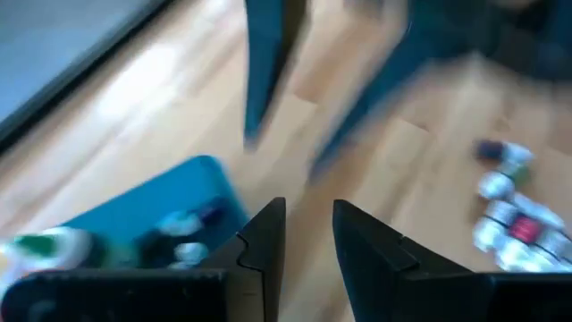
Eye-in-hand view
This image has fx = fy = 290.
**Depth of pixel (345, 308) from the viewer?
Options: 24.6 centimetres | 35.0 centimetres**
24.6 centimetres

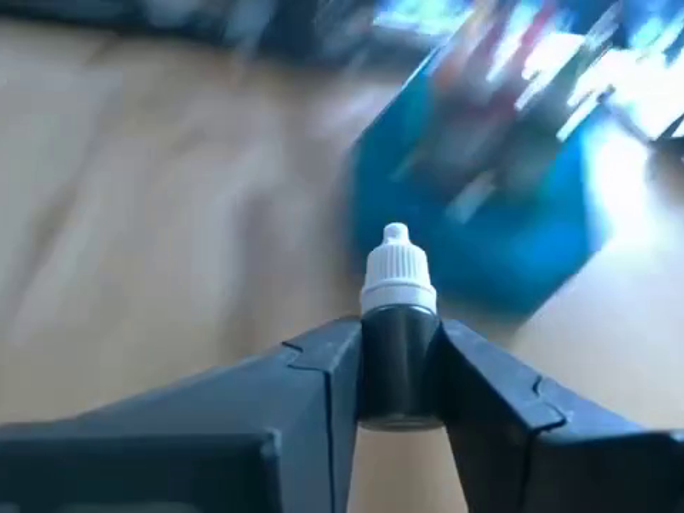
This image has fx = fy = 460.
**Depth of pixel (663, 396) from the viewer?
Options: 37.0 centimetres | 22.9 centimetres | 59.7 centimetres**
22.9 centimetres

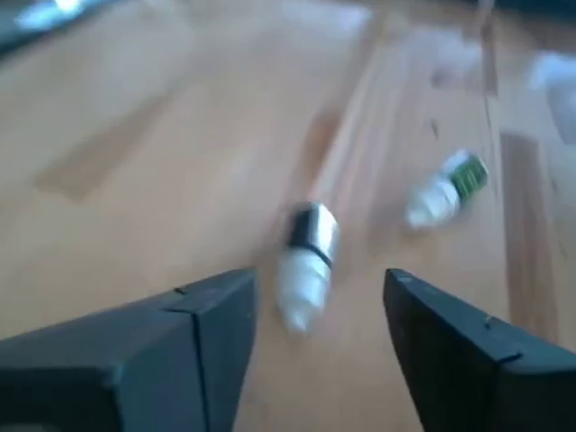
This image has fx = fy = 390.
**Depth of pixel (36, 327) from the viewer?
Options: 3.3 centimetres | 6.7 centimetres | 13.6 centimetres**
13.6 centimetres

